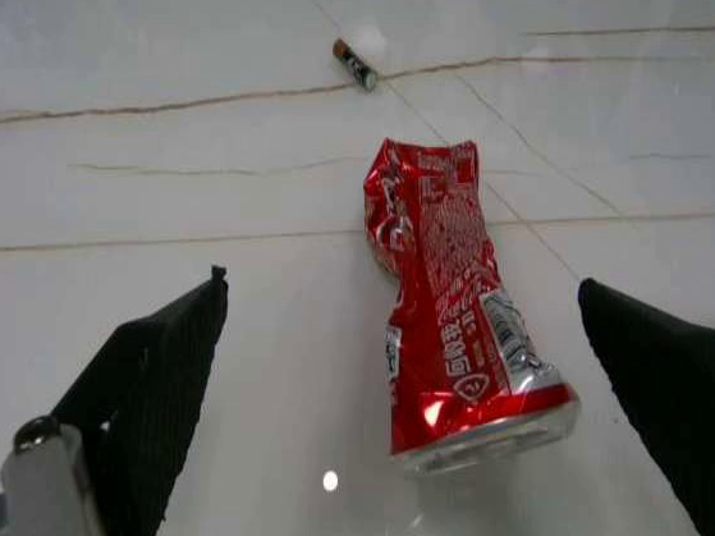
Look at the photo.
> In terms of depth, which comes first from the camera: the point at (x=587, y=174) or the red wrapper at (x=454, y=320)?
the red wrapper at (x=454, y=320)
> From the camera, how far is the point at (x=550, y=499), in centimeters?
about 13.4 centimeters
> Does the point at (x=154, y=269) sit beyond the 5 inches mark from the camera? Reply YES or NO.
YES
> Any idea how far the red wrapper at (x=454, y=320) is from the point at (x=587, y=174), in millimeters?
about 136 millimeters
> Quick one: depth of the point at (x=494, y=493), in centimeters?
about 13.6 centimeters
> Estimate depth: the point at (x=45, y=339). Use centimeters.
about 17.6 centimeters
